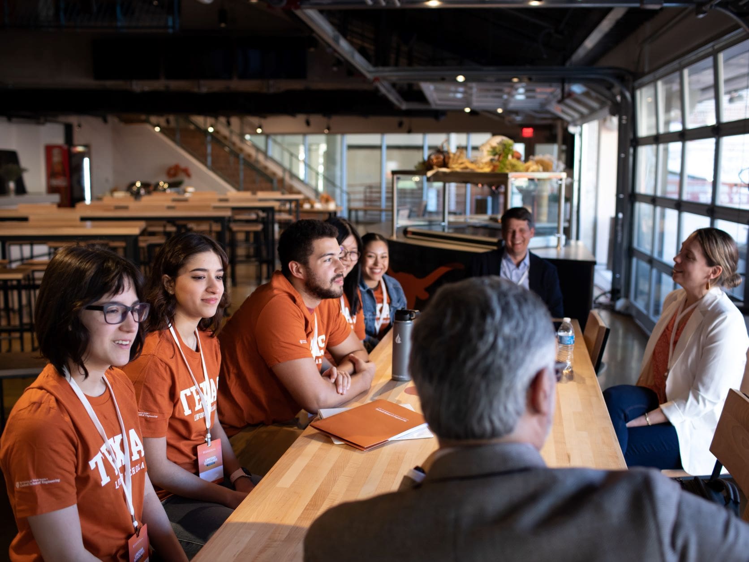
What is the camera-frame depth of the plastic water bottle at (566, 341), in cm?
282.6
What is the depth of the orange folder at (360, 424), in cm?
199.6
